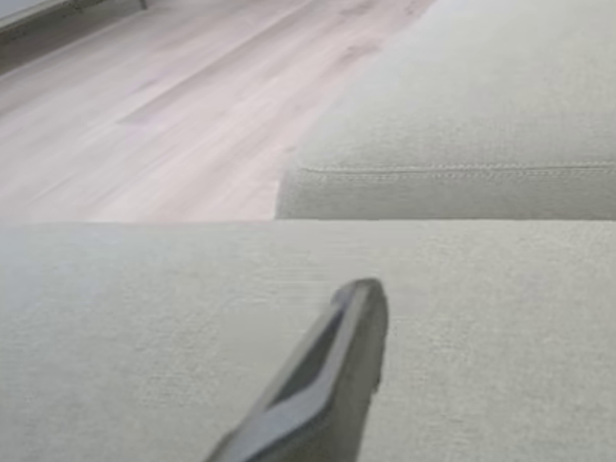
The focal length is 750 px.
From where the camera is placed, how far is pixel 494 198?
2.083 ft

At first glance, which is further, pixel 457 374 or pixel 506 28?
pixel 506 28

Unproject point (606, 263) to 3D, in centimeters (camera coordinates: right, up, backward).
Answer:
(16.3, -1.8, -39.6)

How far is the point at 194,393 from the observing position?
38.8 centimetres

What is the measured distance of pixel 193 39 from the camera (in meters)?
2.759

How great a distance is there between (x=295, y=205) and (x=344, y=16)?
6.776 ft

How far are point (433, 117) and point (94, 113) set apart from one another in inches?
64.48

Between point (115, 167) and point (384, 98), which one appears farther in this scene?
point (115, 167)

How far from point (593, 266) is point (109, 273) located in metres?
0.313

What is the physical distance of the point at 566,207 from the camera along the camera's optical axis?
1.985 feet

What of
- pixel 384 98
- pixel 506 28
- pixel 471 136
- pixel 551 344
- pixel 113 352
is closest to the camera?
pixel 551 344

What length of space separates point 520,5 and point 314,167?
1.295 feet

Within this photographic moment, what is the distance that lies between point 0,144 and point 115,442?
190.6 cm

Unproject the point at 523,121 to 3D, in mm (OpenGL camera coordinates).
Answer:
(189, 99, -655)

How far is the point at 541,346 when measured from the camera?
341 mm

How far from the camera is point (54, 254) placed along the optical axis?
60.0 cm

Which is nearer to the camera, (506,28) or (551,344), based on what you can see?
(551,344)

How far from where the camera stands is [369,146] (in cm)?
70.9

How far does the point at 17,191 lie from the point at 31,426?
149.3 centimetres

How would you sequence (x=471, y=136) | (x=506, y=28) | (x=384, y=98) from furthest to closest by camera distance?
1. (x=506, y=28)
2. (x=384, y=98)
3. (x=471, y=136)

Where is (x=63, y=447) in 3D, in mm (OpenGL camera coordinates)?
(-107, -98, -382)

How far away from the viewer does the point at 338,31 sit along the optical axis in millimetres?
2491

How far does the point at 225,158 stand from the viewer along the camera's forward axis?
172.0 cm
